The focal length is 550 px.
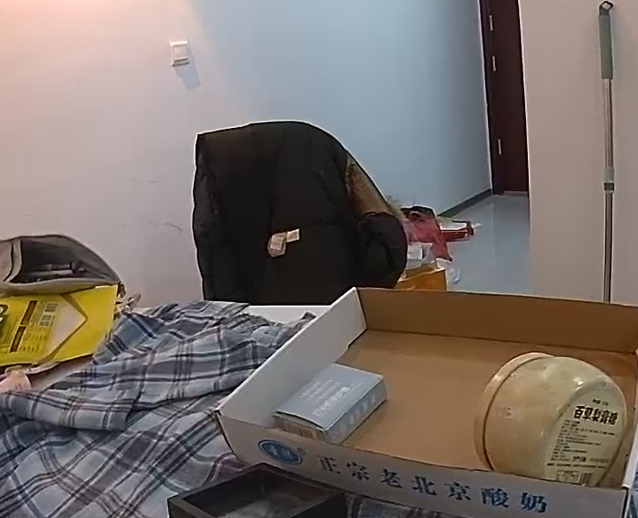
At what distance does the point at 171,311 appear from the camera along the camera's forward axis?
0.644 meters

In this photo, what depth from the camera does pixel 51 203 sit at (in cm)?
171.1

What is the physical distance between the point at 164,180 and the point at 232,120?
1.415ft

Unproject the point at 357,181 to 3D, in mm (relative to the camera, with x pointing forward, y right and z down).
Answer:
(1557, 103, -221)

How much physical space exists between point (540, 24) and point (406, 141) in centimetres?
196.4

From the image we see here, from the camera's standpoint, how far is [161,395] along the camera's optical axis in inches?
17.35

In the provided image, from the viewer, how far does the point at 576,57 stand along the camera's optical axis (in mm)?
1389

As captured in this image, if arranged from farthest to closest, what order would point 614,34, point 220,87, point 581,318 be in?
point 220,87 → point 614,34 → point 581,318

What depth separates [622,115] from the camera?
1343 mm

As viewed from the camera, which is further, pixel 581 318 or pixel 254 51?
pixel 254 51

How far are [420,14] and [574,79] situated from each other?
90.26 inches

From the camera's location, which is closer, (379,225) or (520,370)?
(520,370)

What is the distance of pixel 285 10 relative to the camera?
2.484 metres

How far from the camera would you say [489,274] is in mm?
2694

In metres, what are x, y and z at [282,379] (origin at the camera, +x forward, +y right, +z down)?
(0.376, -0.027, 0.082)

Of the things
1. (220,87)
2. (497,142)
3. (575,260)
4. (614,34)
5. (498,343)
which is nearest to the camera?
(498,343)

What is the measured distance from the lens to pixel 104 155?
186.4 cm

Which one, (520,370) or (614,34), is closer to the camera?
(520,370)

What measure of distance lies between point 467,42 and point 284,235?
314.5cm

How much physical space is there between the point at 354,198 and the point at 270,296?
36.8 cm

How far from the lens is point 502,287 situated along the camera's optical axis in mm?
2492

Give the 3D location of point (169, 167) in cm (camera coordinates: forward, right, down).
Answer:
(209.1, -59.8, -37.4)

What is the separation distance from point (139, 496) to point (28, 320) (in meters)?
0.423
